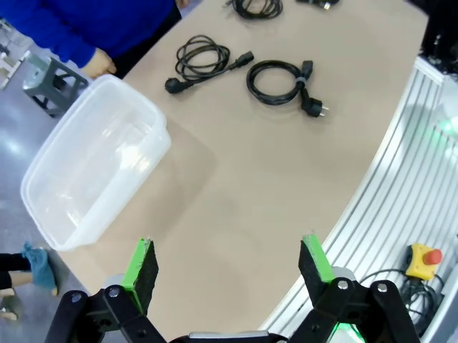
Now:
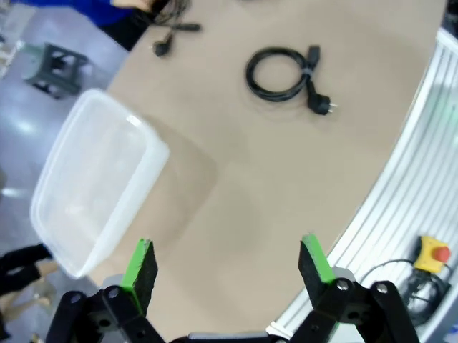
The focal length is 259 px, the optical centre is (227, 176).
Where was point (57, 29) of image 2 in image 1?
hidden
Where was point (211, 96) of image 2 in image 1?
[214, 98]
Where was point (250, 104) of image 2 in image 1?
[250, 106]
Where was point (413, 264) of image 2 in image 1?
[405, 272]
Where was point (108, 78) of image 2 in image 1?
hidden
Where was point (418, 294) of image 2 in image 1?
[411, 306]
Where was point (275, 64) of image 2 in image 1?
[273, 74]
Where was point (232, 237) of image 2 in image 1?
[226, 228]
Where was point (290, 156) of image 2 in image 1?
[285, 152]
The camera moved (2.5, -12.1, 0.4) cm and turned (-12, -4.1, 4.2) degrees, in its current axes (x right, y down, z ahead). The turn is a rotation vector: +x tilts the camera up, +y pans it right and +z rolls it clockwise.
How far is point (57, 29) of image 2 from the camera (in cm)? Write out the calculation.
Same point in image 1: hidden, so can't triangulate
Depth ~ 180.0 cm
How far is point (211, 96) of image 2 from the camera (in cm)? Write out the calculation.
Same point in image 1: (214, 98)
Lens distortion: small
With the camera's turn undone = (214, 98) rotated by (12, 4.1, -4.2) degrees = (224, 35)
Disparity in y = 35 - 96 = -61 px
Pixels from centre = 35 - 176 = -141 px
Depth = (focal length * move down - pixels from centre * move ahead) / disparity = (259 * (-12.1) - (-141) * 0.4) / (-61) = (-3133.9 - (-56.4)) / (-61) = -3077.5 / (-61) = 50.5 cm
